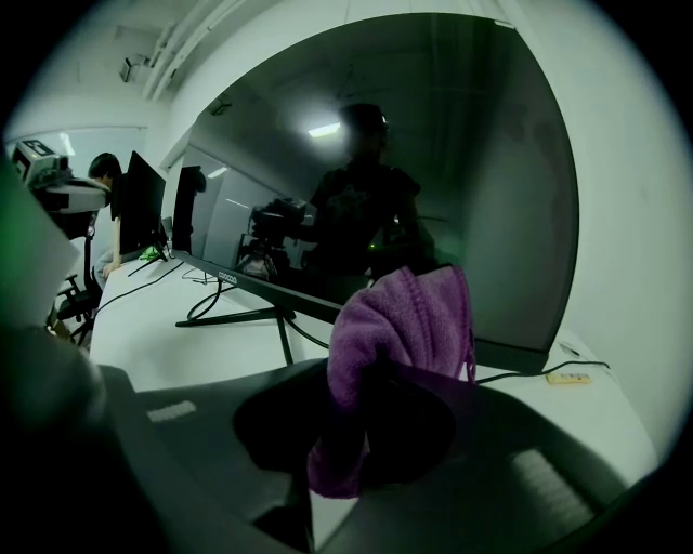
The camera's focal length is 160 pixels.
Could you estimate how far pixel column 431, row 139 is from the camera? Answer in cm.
Approximately 8.0 centimetres.
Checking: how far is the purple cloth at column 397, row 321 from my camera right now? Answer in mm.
Approximately 87 millimetres.
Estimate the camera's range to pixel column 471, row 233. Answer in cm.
Approximately 8.0 centimetres.
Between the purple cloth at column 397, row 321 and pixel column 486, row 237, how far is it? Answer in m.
Approximately 0.071 metres.
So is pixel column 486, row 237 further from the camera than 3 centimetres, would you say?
Yes.
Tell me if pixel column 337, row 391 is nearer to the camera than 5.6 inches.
Yes.
